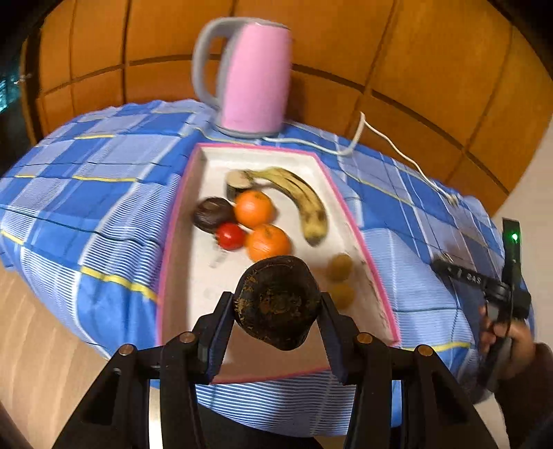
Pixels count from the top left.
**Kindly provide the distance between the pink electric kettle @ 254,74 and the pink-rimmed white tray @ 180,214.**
around 10.7 in

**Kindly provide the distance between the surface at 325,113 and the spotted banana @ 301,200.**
around 15.2 in

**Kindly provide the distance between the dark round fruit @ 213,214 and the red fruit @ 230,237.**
around 1.2 in

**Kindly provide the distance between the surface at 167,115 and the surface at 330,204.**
around 17.8 in

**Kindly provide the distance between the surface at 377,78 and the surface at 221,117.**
around 15.7 in

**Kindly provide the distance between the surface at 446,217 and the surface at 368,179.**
around 9.6 in

